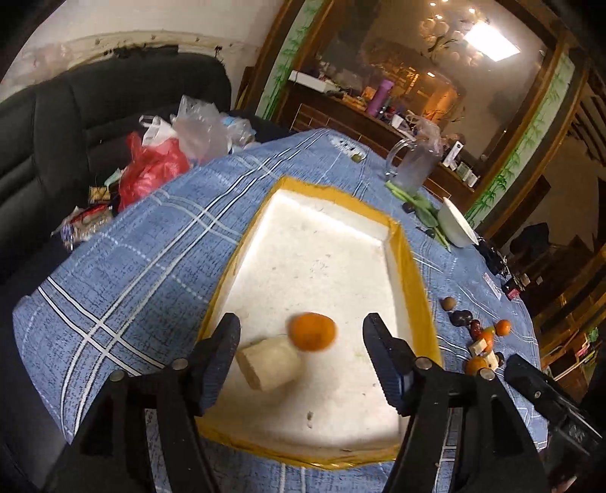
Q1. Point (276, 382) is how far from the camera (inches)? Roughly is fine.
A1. Close to 5 inches.

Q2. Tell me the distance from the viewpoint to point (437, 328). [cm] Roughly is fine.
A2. Point (437, 328) sits about 27 centimetres away.

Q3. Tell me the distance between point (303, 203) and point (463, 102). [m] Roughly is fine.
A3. 1.34 metres

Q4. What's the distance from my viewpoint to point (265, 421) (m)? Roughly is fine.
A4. 0.13 metres or so.

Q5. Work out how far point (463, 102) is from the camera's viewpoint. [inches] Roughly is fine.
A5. About 34 inches from the camera.

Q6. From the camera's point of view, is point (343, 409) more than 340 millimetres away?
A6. No

